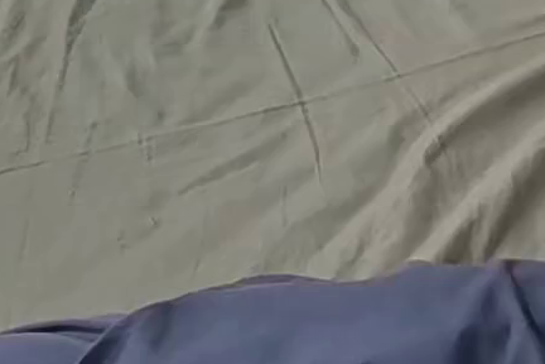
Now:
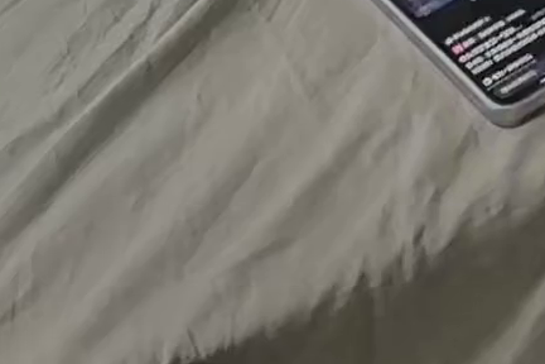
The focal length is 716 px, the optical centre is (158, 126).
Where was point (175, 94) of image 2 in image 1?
hidden
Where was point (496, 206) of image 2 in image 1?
out of view
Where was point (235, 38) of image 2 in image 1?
hidden
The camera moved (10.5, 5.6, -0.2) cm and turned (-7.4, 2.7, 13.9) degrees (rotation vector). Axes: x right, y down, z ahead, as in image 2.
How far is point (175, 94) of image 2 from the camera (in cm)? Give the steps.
Same point in image 1: hidden, so can't triangulate
Depth by eye ≈ 33.7 cm
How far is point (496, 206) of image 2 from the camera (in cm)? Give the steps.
Same point in image 1: out of view, so can't triangulate
Depth by eye ≈ 22.8 cm
